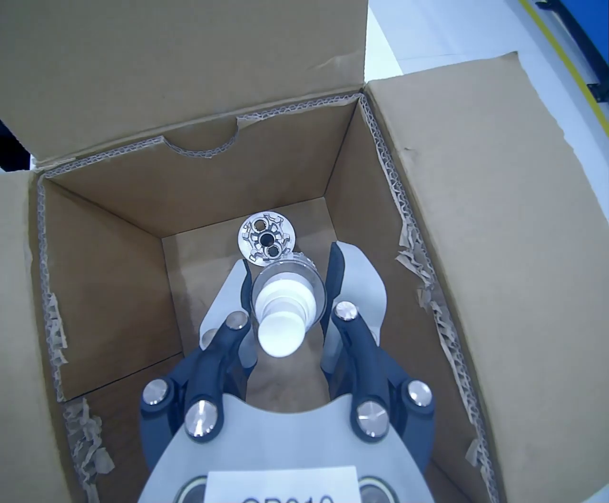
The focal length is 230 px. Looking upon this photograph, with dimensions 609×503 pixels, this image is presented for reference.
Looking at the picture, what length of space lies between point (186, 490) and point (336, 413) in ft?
0.12

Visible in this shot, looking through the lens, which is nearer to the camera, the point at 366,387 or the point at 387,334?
the point at 366,387

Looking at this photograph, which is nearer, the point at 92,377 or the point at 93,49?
the point at 93,49

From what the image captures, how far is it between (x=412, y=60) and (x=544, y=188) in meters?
1.48

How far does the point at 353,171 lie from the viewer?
0.20m

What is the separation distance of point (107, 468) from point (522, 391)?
0.25m

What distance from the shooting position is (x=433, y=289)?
13.4 centimetres

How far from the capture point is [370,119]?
0.501 feet

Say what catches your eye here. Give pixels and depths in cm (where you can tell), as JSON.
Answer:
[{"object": "metal disc", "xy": [268, 236], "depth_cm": 23.6}, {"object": "box", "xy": [427, 200], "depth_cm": 13.7}, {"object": "white-and-clear plug", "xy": [282, 319]}]

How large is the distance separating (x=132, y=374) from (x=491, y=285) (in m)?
0.26

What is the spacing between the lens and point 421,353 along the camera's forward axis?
0.518 feet

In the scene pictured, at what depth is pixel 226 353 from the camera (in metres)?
0.08

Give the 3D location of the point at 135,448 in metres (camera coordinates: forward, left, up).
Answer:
(0.162, 0.118, -0.140)

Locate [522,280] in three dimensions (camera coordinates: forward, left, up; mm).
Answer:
(127, -132, -14)

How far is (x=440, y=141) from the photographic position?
5.57 inches

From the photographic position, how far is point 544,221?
5.12 inches

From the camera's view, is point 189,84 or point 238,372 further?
point 189,84

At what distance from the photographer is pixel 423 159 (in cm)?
14.0
